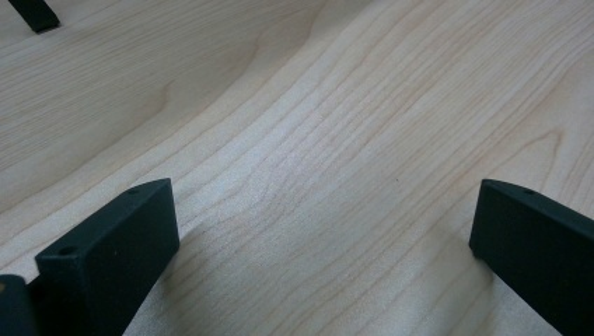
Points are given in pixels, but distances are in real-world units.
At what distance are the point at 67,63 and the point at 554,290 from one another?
0.736 feet

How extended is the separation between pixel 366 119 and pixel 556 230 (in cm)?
9.0

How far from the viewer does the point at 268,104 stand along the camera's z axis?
0.486 ft

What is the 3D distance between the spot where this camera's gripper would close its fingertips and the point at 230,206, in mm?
34

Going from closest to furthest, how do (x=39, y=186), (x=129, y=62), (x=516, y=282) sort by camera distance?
(x=516, y=282)
(x=39, y=186)
(x=129, y=62)

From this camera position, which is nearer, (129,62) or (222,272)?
(222,272)

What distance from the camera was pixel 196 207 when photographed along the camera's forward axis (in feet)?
0.348

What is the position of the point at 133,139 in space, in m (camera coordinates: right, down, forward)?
(-0.073, -0.013, 0.136)

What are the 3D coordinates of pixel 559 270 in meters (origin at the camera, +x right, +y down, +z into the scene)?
(0.056, 0.022, 0.065)

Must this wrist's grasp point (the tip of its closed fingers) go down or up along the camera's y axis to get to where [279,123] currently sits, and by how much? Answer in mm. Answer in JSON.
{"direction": "up", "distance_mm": 28}

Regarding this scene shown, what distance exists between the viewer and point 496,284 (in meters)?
0.091

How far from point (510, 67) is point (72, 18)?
263mm

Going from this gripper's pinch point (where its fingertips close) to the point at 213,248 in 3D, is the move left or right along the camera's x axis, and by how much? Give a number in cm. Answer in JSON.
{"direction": "left", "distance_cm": 3.6}

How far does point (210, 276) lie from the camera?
0.305 ft

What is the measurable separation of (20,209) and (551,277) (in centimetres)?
16.9

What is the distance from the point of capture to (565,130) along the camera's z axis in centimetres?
14.4

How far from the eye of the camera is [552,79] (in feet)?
0.535

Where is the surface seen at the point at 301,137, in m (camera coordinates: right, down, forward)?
(0.002, -0.014, 0.138)

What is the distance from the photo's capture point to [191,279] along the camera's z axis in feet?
0.302

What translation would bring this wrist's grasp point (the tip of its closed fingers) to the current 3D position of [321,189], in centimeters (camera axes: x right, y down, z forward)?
(0.0, 0.1, 1.1)

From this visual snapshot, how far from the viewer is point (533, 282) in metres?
0.071

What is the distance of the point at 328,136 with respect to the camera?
0.139 m

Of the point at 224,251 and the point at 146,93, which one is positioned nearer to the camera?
the point at 224,251

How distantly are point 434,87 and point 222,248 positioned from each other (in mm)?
131

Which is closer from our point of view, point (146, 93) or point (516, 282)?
point (516, 282)

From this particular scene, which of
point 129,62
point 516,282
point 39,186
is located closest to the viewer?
point 516,282

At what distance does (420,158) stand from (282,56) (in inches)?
3.59
